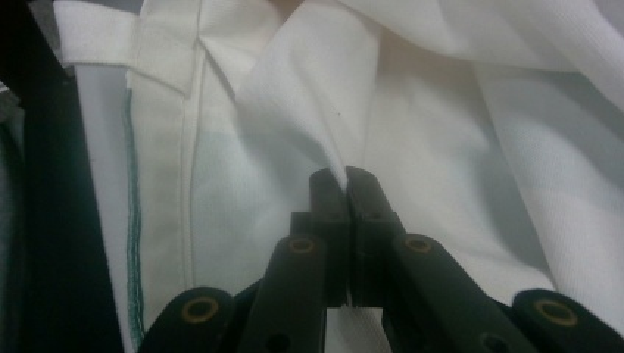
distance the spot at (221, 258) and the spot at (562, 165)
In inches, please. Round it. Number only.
6

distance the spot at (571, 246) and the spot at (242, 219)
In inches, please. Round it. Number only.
6

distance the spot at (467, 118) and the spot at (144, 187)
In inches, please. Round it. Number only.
7

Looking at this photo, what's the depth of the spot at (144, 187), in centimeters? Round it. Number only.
16

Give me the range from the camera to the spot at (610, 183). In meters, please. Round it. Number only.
0.14

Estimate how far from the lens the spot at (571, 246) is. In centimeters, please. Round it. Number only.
13

